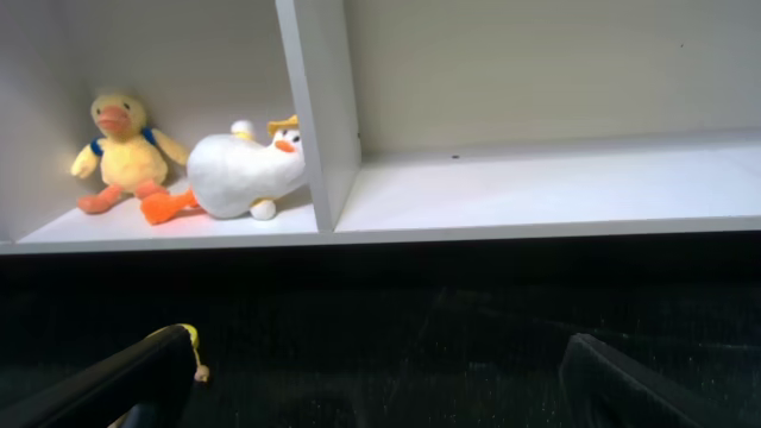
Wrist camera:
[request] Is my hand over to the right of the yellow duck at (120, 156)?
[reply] Yes
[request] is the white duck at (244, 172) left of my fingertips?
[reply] Yes
